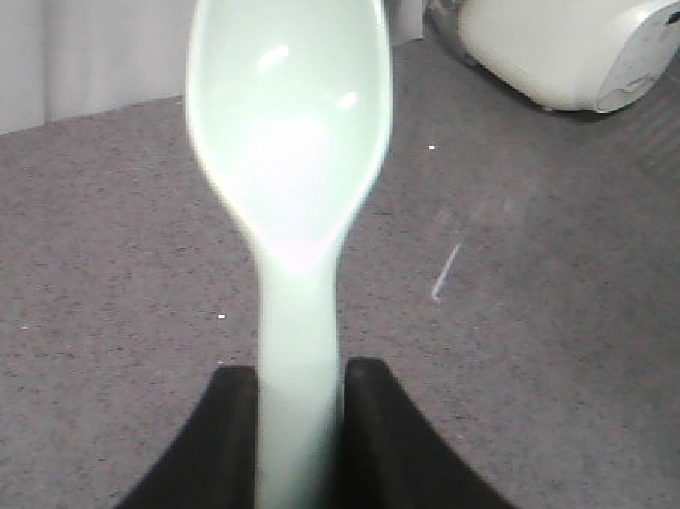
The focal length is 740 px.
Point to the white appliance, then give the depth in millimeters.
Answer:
(583, 3), 736 millimeters

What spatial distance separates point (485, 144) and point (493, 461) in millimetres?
362

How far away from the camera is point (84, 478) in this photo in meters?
0.432

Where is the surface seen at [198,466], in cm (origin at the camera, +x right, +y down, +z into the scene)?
(-1.6, 2.4, 8.5)

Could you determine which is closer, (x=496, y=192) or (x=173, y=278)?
(x=173, y=278)

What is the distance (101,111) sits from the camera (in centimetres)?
66.2

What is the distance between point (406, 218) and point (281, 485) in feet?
1.827

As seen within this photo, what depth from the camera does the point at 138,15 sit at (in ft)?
2.070

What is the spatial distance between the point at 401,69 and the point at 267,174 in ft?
2.353

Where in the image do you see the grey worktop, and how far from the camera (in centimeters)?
(14, 289), 50.9 centimeters

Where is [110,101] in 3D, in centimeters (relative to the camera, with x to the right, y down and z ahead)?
(-21.1, -14.1, 66.7)

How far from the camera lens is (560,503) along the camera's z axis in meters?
0.501

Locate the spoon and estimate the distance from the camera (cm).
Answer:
(290, 95), 14.7 cm

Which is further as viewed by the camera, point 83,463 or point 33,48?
point 33,48

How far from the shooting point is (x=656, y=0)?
2.400 ft

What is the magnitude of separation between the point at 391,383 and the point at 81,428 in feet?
1.288

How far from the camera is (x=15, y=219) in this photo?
55.0 centimetres

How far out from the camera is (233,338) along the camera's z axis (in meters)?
0.526

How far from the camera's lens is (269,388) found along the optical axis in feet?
0.374

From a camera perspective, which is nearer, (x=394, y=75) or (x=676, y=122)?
(x=394, y=75)
